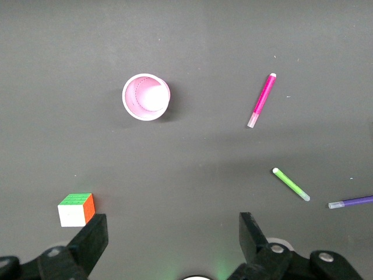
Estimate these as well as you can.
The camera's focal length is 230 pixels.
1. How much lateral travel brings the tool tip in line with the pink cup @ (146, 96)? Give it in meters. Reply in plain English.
It's 0.088 m to the left.
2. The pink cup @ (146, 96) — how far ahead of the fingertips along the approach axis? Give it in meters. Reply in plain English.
0.377 m in the pointing direction.
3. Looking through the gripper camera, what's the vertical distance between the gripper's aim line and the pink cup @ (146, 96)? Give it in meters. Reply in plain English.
Approximately 0.137 m up.
